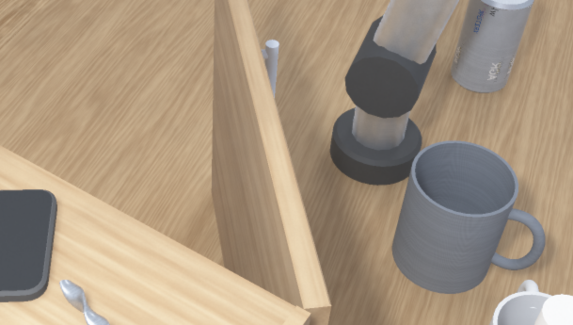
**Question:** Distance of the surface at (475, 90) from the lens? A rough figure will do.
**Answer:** approximately 98 cm

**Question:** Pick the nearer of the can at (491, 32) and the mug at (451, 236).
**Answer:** the mug

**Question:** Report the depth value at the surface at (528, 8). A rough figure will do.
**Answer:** approximately 91 cm

